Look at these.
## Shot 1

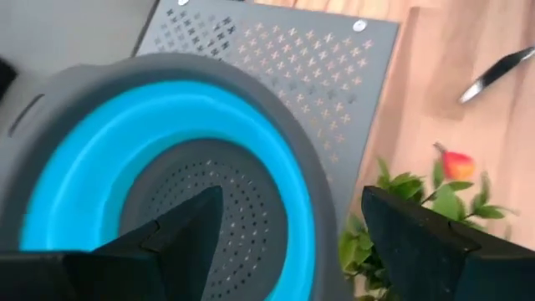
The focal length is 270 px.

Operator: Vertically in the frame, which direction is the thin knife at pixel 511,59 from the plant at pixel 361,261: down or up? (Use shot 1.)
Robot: up
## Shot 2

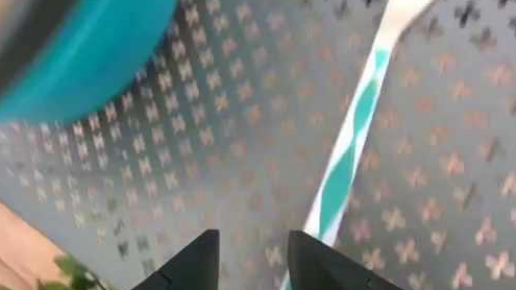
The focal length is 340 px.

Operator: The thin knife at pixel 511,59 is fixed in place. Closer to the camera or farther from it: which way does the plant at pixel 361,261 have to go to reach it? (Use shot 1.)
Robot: farther
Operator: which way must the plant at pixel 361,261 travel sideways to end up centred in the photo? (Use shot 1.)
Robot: left
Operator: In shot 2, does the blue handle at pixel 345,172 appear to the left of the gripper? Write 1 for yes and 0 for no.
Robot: 0
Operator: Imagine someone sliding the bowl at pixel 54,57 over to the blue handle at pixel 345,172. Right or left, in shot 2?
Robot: right
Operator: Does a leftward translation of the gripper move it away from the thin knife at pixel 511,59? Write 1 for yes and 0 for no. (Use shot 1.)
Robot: 1
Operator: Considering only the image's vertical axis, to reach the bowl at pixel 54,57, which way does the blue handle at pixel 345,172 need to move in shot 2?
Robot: up
